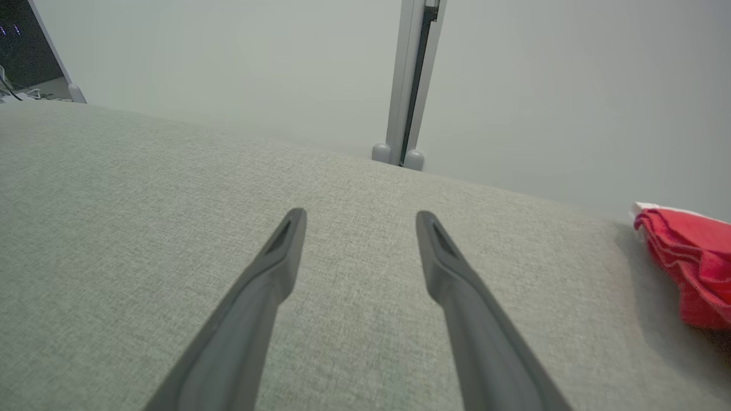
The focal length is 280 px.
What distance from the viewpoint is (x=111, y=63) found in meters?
0.688

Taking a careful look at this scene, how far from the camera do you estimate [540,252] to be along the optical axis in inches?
7.78

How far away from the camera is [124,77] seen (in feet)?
2.301

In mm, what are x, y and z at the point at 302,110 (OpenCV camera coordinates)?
(-123, -194, 585)

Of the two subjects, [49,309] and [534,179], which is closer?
[49,309]

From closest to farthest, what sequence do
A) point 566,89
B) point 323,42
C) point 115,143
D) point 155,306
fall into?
point 155,306, point 115,143, point 566,89, point 323,42

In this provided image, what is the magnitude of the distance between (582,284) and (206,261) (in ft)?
0.780

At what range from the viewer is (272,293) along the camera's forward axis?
0.245ft

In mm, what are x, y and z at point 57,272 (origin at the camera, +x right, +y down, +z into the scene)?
(-176, 40, 154)

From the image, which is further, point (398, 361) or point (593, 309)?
point (593, 309)

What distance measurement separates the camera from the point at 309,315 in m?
0.144

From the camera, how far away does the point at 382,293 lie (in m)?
0.159

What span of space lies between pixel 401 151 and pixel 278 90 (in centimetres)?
28.4

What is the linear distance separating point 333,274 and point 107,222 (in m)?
0.161

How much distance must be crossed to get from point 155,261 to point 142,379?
0.069 metres

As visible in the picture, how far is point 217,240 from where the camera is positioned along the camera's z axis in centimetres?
18.1

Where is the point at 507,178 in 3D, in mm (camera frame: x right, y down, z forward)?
(279, -45, 527)

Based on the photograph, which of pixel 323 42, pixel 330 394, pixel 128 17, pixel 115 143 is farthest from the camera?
pixel 128 17

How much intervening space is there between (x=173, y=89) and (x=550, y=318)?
839 mm

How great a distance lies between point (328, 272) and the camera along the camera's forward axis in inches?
6.57

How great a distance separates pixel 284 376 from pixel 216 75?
66.5 centimetres

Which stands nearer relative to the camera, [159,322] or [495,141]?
[159,322]

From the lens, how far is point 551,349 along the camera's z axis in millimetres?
140
